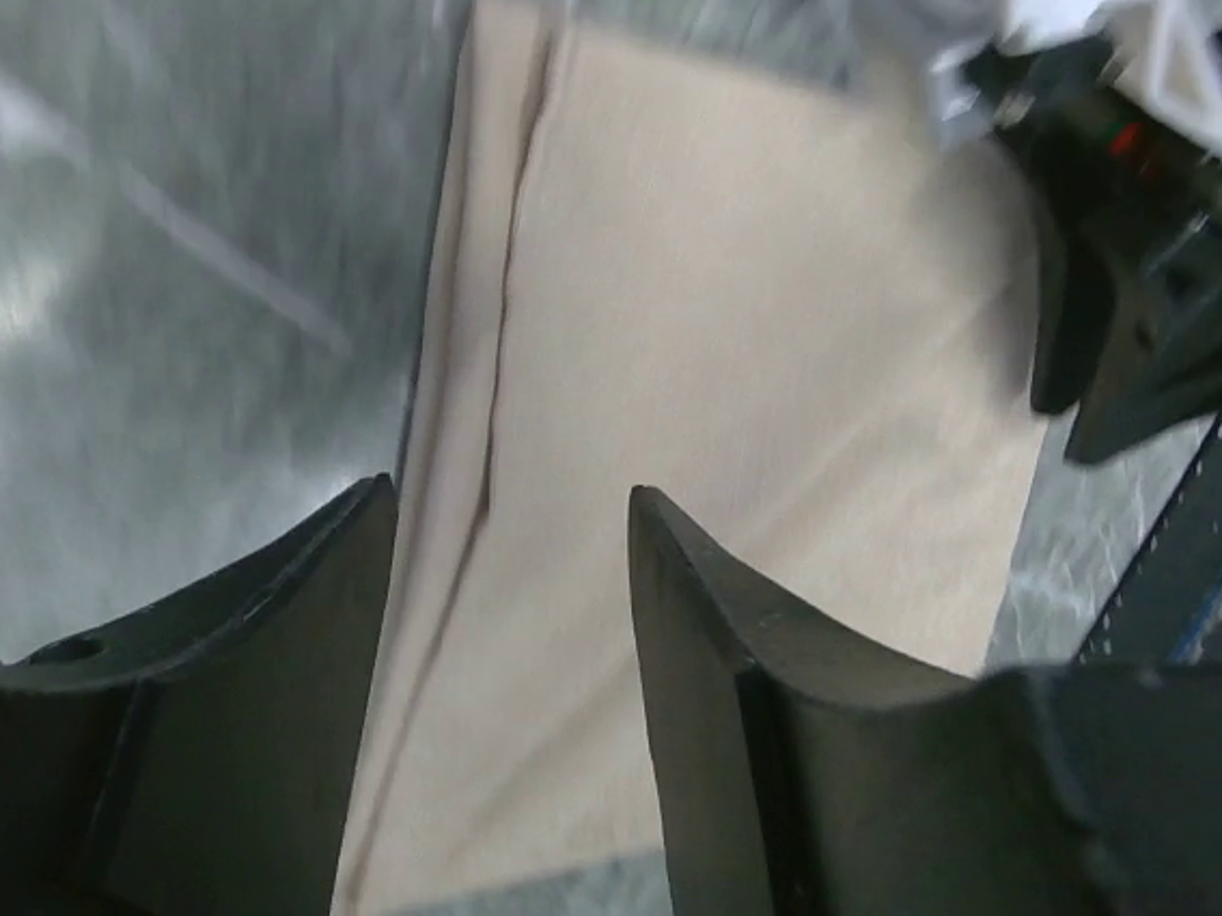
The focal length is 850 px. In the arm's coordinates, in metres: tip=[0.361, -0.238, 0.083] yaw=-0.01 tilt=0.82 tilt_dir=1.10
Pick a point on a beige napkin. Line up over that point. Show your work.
Beige napkin: pixel (720, 289)
Where the gripper would land: (395, 426)
Offset right in the picture ≈ 0.100 m
Offset up in the picture ≈ 0.034 m
Picture right, in the arm's axes = (cos(yaw), sin(yaw)) = (cos(-0.01), sin(-0.01)) = (1.000, -0.010)
Picture up, in the arm's axes = (-sin(yaw), cos(yaw)) = (0.010, 1.000)
Move = offset right × picture right + offset up × picture up = 0.100 × (1.000, -0.010) + 0.034 × (0.010, 1.000) = (0.100, 0.033) m
New position = tip + move = (0.361, -0.238) + (0.100, 0.033) = (0.461, -0.205) m
Length of the move = √(0.100² + 0.033²) = 0.105 m
Lined up to begin with (within 0.02 m)? 0.105 ≥ 0.02, so no
